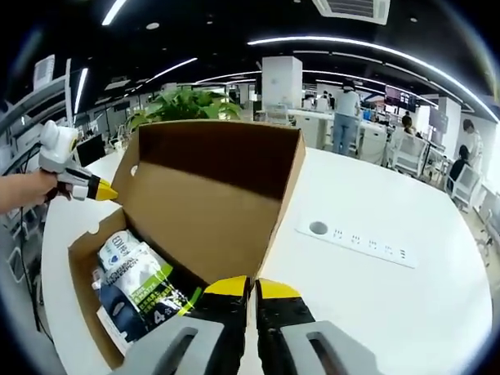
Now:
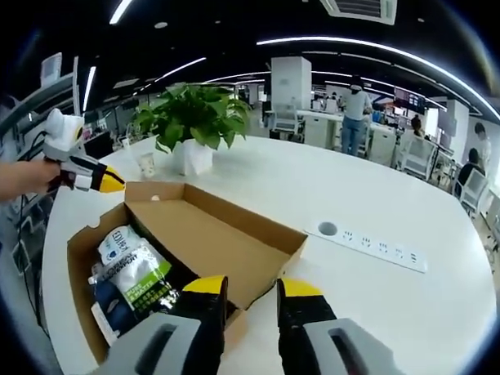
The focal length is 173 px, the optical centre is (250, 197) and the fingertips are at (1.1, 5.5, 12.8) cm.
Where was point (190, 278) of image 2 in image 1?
[192, 279]
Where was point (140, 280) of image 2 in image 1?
[144, 283]
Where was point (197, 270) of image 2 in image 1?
[197, 272]
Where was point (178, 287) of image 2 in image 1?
[181, 288]
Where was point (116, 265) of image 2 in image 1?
[119, 269]
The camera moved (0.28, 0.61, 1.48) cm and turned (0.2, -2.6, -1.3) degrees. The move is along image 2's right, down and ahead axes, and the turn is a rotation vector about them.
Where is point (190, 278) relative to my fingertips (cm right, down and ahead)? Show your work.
Same point in image 1: (192, 279)
Lens distortion: too large to triangulate
Depth by eye ≈ 16.8 cm
Right of the camera ≈ -6.7 cm
Down from the camera ≈ 9.0 cm
From the fingertips = (right, down, depth) − fingertips = (-6.7, 9.0, 16.8) − (1.1, 5.5, 12.8) = (-7.8, 3.5, 4.0) cm
Between the fingers? no
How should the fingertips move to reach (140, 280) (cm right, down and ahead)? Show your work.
Same point in image 1: (144, 283)
Lens distortion: large, but it has little effect on this depth
Corrected for the turn = (144, 283) rotated by (-0.2, 2.6, 1.3) degrees = (152, 279)
Disparity in x = 152 − 140 = 12 px
Pixels from centre = 152 − 250 = -98 px
Depth = (focal length × move right − pixels from centre × move ahead) ÷ disparity = (173 × 0.28 − (-98) × 1.48) ÷ 12 = (48.44 − (-145.04)) ÷ 12 = 193.48 ÷ 12 = 16.1 cm
Right of the camera ≈ -13.3 cm
Down from the camera ≈ 10.1 cm
From the fingertips = (right, down, depth) − fingertips = (-13.3, 10.1, 16.1) − (1.1, 5.5, 12.8) = (-14.4, 4.6, 3.3) cm
Between the fingers? no
